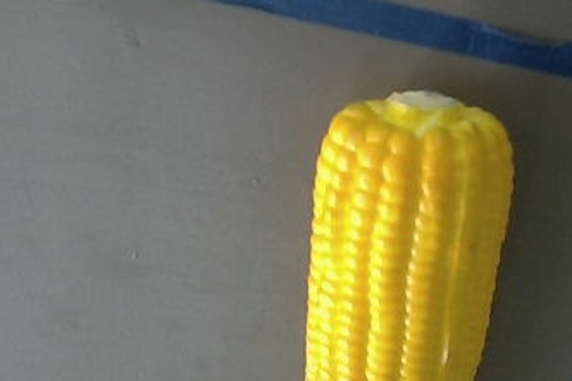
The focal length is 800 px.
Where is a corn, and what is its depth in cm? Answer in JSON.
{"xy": [414, 166], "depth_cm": 18.8}
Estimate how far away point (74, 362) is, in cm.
26.3
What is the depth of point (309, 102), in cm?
22.5
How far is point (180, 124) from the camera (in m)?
0.228
